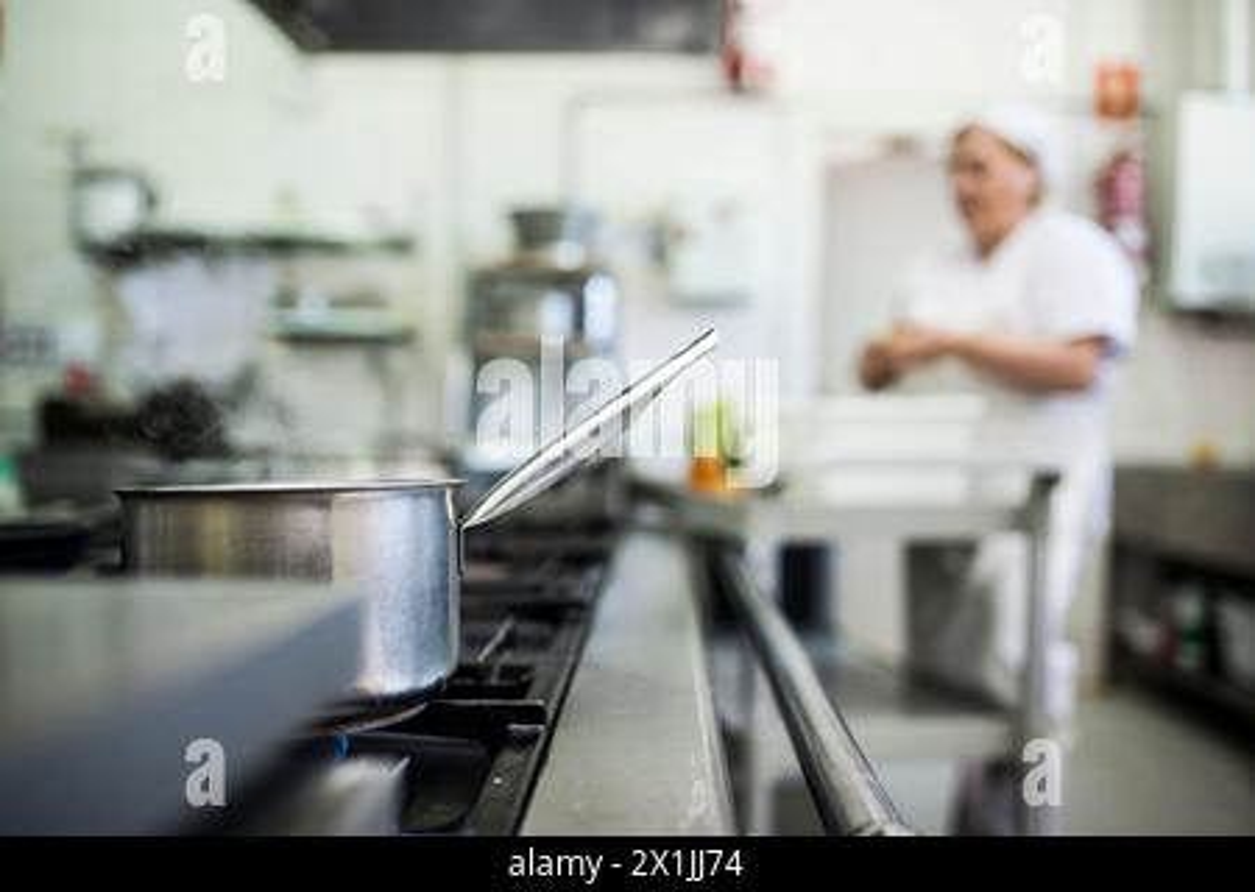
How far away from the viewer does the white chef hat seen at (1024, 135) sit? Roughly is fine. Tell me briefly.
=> The depth of the white chef hat seen at (1024, 135) is 373 cm.
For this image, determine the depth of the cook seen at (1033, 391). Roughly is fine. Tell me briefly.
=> From the lens, the cook seen at (1033, 391) is about 360 cm away.
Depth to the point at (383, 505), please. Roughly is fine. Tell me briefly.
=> From where the picture was taken, the point at (383, 505) is about 171 cm away.
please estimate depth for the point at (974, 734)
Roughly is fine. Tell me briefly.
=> Seen from the camera, the point at (974, 734) lies at a depth of 348 cm.
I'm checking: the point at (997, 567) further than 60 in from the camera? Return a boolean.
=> true
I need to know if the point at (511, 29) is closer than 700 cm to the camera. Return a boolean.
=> true
